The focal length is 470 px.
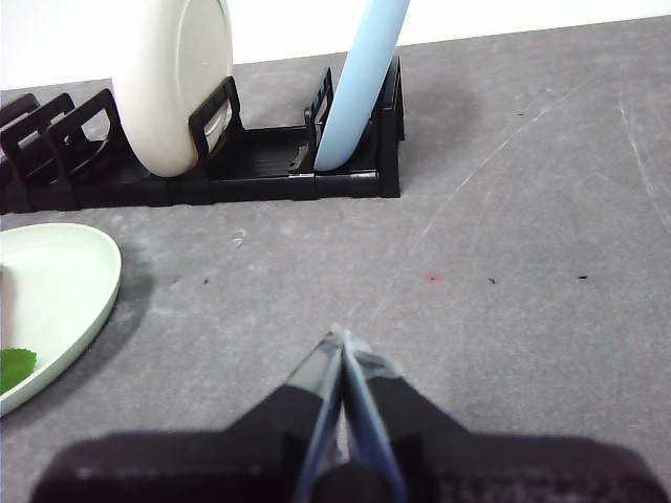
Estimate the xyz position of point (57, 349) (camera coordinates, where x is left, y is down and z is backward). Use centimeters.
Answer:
(18.0, 6.3, -29.8)

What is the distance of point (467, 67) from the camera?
23.62 inches

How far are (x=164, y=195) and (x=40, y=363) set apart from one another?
177mm

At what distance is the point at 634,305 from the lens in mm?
266

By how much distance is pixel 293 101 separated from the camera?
59.5 cm

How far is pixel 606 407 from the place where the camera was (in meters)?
0.221

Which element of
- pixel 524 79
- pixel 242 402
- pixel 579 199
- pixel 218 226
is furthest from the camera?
pixel 524 79

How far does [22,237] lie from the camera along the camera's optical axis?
0.373 m

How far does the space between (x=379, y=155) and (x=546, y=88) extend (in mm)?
252

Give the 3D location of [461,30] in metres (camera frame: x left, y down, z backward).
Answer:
(-0.171, -0.319, -0.692)

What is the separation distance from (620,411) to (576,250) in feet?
0.387

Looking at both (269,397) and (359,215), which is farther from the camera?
(359,215)

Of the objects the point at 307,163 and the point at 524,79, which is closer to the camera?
the point at 307,163

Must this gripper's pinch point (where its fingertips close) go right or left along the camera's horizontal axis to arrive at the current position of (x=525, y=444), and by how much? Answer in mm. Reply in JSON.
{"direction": "right", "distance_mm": 22}

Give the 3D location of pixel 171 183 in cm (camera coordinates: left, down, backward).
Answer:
(15.1, -5.8, -41.5)

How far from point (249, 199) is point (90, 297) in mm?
148

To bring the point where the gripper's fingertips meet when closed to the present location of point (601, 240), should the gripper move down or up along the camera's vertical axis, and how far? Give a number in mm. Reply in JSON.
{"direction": "up", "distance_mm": 32}

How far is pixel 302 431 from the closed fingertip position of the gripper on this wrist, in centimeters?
5.6

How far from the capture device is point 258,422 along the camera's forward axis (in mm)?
81

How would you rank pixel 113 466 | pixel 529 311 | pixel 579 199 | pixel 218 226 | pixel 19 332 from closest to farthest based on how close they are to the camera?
pixel 113 466, pixel 529 311, pixel 19 332, pixel 579 199, pixel 218 226

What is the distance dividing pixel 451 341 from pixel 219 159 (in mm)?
291

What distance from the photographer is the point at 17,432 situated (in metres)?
0.255

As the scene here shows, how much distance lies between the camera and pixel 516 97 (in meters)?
0.507

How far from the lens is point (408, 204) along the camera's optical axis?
37.7 centimetres

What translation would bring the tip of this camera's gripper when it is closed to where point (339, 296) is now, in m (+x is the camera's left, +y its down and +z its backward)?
(0.003, 0.004, -0.173)

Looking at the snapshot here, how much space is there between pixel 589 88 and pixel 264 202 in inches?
14.29

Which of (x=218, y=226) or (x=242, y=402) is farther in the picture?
(x=218, y=226)
